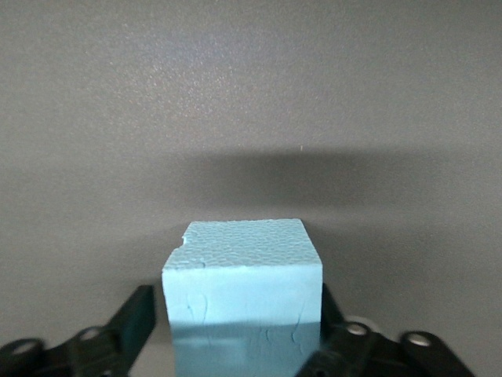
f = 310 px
Distance of the blue block near column 243, row 302 from the gripper fingertips, in centimeters? Use a full sentence.
Answer: The gap between the jaw tips and the blue block near column 243, row 302 is about 6.6cm.
